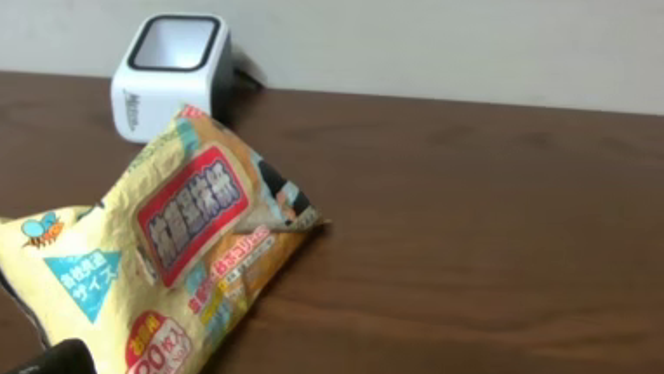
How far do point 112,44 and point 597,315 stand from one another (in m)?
0.567

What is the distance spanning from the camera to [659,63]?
21.81 inches

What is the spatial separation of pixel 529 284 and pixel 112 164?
0.352 m

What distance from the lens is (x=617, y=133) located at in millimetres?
537

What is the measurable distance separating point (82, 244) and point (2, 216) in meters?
0.233

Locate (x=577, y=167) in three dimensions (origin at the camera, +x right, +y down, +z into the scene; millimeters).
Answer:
(215, -17, 478)

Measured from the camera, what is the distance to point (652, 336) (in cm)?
31.2

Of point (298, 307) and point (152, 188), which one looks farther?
point (298, 307)

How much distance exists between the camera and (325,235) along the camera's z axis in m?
0.404

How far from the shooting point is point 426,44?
1.924 ft

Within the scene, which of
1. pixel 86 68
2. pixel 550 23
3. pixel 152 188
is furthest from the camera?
pixel 86 68

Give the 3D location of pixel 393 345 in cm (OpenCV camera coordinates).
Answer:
(3.5, 8.9, 31.6)

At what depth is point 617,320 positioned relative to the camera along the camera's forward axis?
324mm

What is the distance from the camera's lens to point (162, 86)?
49.6cm

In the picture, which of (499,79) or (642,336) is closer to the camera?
(642,336)

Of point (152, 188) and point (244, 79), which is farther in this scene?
point (244, 79)

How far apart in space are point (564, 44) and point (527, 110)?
0.076 m

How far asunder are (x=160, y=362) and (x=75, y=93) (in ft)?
1.520

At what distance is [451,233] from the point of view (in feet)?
1.320

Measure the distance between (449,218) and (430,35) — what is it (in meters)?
0.244

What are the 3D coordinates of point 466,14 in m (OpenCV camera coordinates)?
(0.138, -0.175, 0.563)

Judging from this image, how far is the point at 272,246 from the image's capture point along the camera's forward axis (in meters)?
0.343

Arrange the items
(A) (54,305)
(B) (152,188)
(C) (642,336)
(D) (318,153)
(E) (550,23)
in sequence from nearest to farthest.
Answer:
(A) (54,305) → (B) (152,188) → (C) (642,336) → (D) (318,153) → (E) (550,23)
